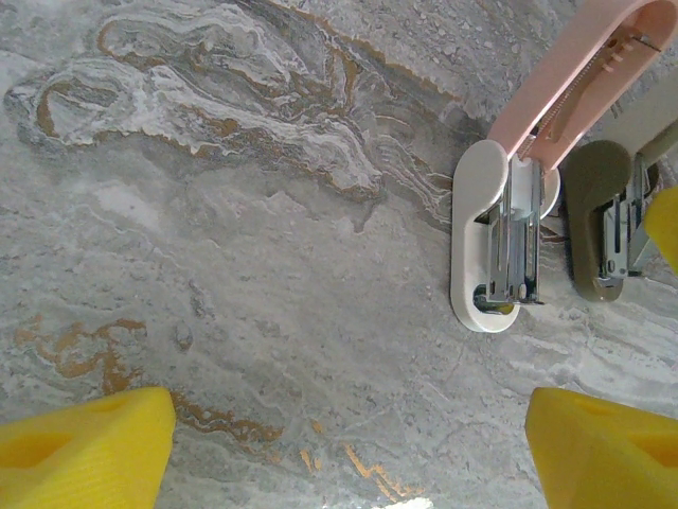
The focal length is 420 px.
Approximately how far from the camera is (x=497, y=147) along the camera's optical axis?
0.138 metres

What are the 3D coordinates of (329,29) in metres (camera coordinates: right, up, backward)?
(-0.005, 0.078, -0.143)

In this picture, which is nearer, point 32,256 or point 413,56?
point 32,256

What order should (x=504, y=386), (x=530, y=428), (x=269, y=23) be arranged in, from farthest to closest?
(x=504, y=386), (x=269, y=23), (x=530, y=428)

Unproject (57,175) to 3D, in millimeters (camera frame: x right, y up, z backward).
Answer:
(-73, 20, -104)

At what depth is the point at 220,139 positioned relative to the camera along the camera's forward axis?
0.123 m

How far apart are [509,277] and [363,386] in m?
0.060

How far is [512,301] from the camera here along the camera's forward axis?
137 millimetres

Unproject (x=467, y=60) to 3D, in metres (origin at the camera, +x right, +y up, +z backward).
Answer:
(0.051, 0.079, -0.169)

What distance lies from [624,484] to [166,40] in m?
0.147

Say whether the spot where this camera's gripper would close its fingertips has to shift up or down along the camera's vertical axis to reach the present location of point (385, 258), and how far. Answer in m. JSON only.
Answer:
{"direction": "up", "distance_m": 0.034}

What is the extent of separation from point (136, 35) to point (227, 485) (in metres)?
0.128

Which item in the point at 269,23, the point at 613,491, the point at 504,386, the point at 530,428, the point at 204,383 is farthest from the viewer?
the point at 504,386

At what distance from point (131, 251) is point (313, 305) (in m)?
0.053

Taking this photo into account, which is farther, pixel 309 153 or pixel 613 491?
pixel 309 153

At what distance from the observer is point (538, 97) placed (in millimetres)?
127

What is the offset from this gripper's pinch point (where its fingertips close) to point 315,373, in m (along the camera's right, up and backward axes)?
(-0.010, -0.001, -0.034)

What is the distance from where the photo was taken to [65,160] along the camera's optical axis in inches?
4.15

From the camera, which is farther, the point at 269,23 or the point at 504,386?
the point at 504,386

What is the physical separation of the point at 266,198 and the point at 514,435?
0.413 feet

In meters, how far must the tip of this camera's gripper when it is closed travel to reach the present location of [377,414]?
0.045

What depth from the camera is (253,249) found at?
0.123 m

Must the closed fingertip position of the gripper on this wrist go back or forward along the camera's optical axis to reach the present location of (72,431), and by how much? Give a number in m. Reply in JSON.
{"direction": "back", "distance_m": 0.023}

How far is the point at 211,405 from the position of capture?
0.371ft

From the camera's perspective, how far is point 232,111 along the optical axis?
4.94 inches

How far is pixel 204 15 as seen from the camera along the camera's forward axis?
125mm

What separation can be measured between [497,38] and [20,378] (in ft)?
0.671
